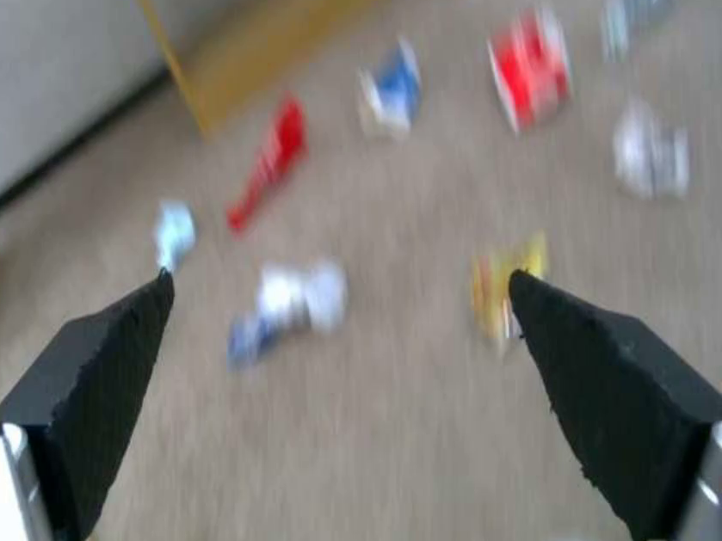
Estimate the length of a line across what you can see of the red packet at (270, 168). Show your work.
Real size ≈ 5.8 cm
Edge pixels: (256, 161), (285, 175)
Size in pixels = √((285 - 256)² + (175 - 161)²) = 32 px
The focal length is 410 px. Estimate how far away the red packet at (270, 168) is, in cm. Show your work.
Depth = focal length × real size / size in pixels = 410 × 5.8 / 32 = 74.3 cm
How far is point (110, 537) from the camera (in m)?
0.518
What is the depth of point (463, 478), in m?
0.400
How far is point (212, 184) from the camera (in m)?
0.907
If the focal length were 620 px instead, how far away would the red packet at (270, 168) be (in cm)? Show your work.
Depth = focal length × real size / size in pixels = 620 × 5.8 / 32 = 112.4 cm
